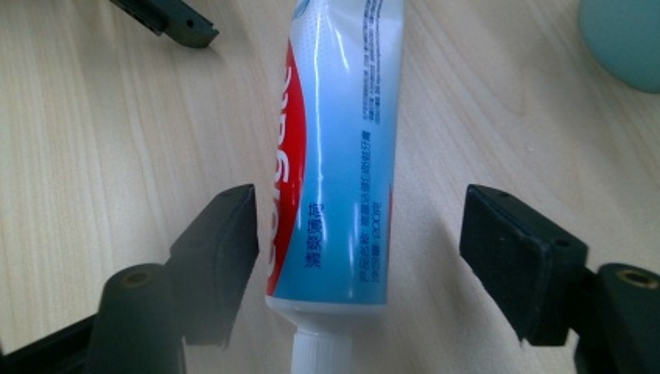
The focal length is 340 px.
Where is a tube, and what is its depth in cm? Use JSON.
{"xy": [343, 156], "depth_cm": 10.2}
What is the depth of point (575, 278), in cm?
6.4
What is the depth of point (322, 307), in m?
0.093
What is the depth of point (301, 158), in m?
0.101
